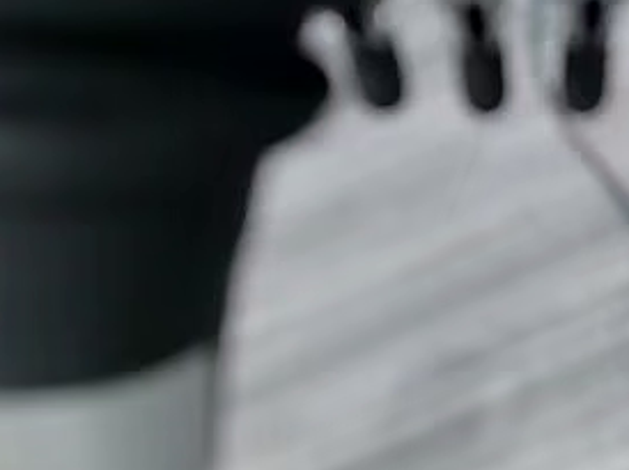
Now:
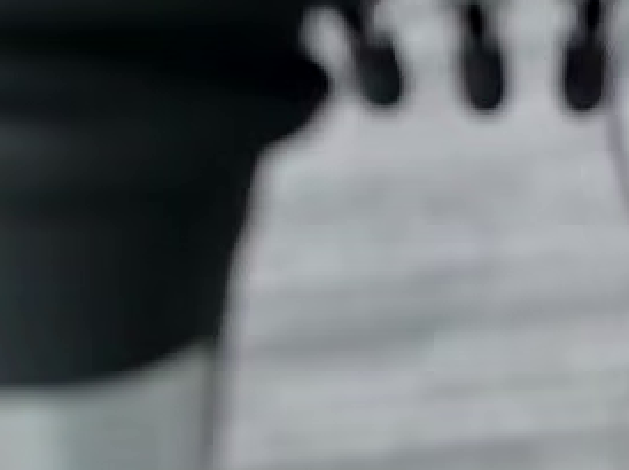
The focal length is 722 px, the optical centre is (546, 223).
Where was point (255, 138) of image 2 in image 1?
on the gripper
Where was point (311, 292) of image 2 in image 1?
[307, 315]
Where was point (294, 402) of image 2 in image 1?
[320, 418]
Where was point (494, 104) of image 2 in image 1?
on the gripper
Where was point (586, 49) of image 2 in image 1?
on the gripper
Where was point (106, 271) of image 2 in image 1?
on the gripper
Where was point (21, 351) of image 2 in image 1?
on the gripper
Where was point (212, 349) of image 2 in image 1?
on the gripper
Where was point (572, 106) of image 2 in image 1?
on the gripper
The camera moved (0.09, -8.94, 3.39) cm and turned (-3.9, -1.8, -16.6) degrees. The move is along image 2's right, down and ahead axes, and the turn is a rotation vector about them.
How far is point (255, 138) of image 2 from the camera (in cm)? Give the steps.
Same point in image 1: it moves with the camera, so can't triangulate
Depth ≈ 7.8 cm
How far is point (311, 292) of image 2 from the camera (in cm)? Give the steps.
Same point in image 1: (307, 315)
Lens distortion: small
Corrected for the turn = (307, 315) rotated by (3.9, 1.8, 16.6) degrees = (323, 198)
Parallax in y = 198 − 292 = -94 px
Pixels from centre = 198 − 223 = -25 px
Depth = (focal length × move down − pixels from centre × move ahead) / parallax = (722 × (-8.94) − (-25) × 3.39) / (-94) = (-6454.68 − (-84.75)) / (-94) = -6369.93 / (-94) = 67.8 cm
